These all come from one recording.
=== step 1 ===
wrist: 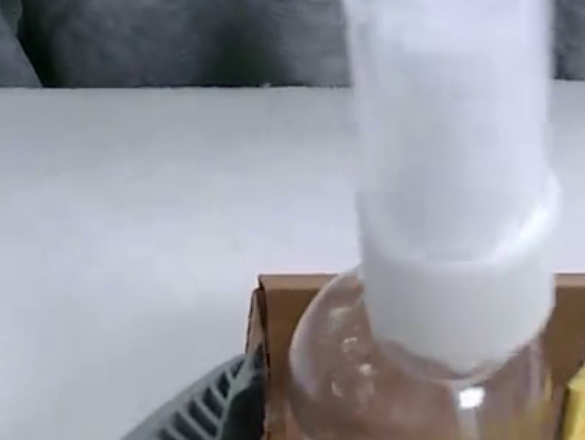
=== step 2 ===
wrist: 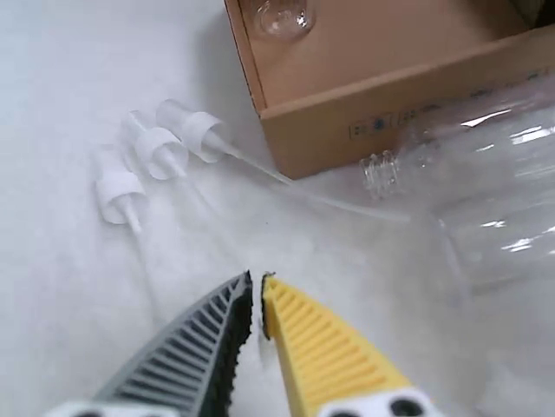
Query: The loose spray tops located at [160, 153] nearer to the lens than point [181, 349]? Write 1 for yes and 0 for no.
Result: 0
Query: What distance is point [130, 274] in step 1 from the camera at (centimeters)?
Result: 27.0
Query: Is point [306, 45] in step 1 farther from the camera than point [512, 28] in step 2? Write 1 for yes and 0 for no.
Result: 1
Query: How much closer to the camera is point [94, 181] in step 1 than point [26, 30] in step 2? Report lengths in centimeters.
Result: 6.5
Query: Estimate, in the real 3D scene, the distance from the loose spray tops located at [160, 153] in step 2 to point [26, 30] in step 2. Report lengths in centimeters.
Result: 23.6
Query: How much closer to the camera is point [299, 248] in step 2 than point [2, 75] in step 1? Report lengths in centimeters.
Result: 14.4
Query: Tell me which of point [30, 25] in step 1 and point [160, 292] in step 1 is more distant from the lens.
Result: point [30, 25] in step 1
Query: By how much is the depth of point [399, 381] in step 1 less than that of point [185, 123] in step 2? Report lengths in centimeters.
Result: 14.9
